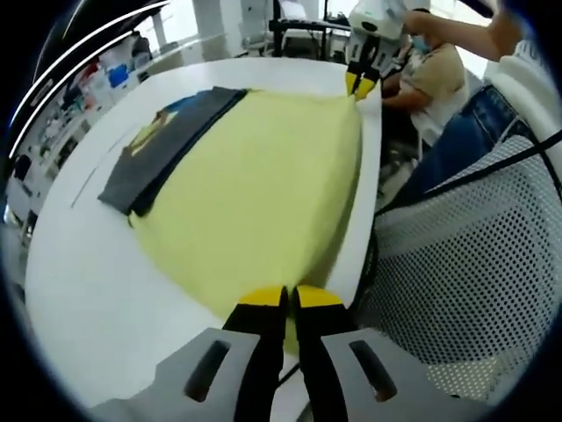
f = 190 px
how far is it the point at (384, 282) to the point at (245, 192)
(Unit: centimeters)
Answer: Around 16.6 cm.
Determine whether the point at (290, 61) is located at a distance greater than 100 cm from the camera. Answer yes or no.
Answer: No.
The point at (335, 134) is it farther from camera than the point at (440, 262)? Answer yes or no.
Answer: Yes.
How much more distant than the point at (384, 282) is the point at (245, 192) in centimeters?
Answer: Around 4.9 cm deeper.
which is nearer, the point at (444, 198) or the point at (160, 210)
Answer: The point at (444, 198) is the nearer one.
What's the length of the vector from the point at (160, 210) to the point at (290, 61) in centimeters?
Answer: It's about 56.4 cm.
